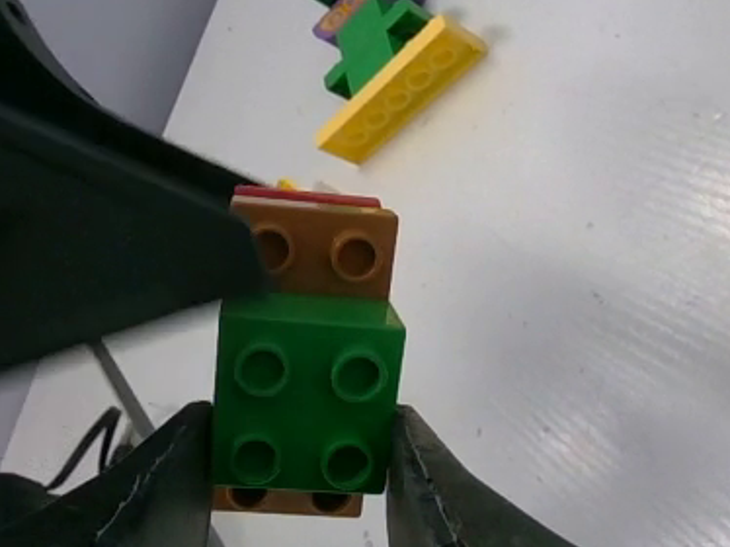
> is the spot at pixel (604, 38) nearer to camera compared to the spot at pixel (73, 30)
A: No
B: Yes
B
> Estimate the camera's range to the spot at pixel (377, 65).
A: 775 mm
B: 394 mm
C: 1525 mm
B
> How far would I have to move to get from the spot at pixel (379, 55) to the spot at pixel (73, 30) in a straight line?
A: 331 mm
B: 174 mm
A
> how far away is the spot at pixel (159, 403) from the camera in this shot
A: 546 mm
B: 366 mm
A
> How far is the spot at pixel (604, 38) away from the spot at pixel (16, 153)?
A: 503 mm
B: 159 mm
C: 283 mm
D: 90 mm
C
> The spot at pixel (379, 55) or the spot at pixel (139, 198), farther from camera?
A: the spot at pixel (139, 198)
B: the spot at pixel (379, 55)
B
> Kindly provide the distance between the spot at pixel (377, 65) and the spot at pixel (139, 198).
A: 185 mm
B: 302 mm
B
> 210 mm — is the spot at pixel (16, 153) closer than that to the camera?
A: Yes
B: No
A
